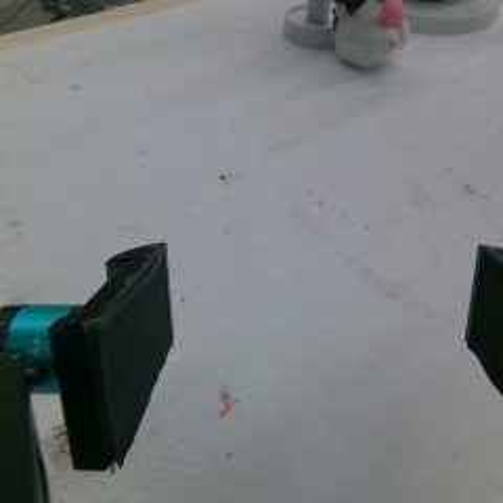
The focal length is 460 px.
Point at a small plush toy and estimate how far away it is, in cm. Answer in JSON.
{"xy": [369, 26], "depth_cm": 33.6}
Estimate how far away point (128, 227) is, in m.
0.236
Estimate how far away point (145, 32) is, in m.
0.399
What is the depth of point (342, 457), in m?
0.162
